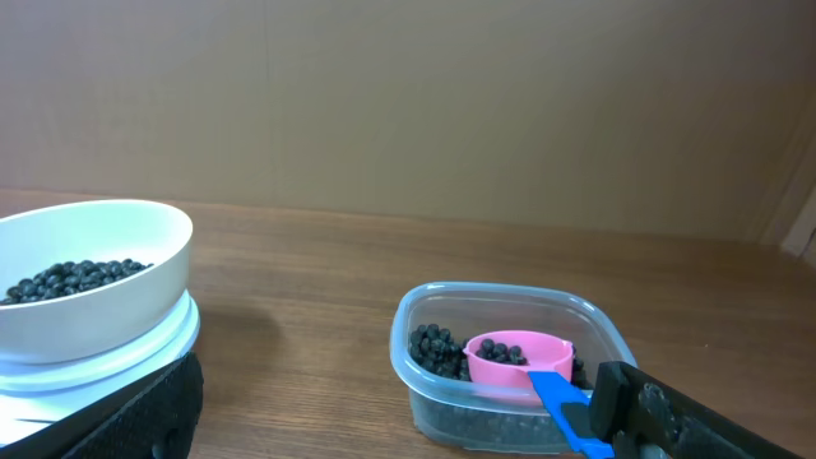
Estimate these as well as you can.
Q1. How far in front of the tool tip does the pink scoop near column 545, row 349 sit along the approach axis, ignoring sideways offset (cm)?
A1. 18.0

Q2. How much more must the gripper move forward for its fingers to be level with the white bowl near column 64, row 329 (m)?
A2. 0.135

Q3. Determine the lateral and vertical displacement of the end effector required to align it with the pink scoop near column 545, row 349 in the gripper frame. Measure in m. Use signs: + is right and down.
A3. 0.108, 0.146

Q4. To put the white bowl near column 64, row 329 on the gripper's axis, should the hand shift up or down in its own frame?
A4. down

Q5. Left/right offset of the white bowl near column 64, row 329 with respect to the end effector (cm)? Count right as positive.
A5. -21.5

